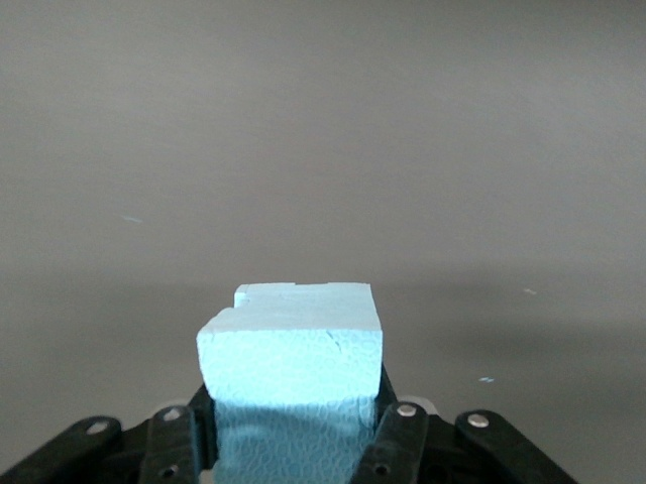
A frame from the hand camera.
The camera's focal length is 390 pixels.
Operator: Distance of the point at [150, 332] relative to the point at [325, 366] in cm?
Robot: 35.5
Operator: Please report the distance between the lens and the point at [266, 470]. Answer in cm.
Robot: 13.0
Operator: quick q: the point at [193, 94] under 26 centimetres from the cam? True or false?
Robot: False.
